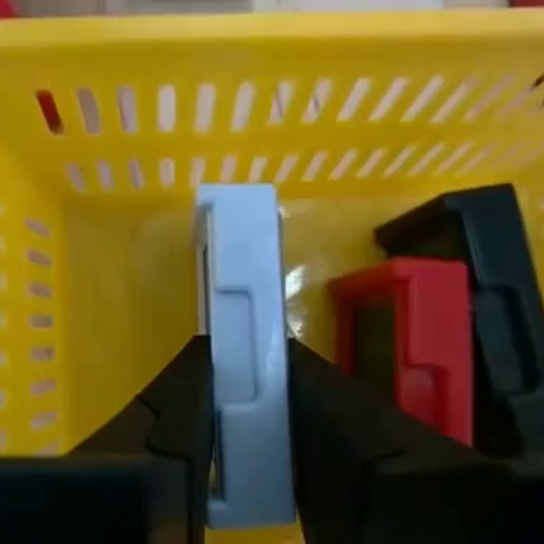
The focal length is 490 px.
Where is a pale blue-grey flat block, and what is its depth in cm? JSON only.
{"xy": [244, 304], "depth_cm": 8.9}
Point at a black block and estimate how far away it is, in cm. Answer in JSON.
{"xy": [487, 324], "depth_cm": 9.5}
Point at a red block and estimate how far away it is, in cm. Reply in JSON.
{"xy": [404, 355], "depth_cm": 9.0}
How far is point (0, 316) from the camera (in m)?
0.091
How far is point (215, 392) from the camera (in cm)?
8.6
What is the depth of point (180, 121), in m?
0.093
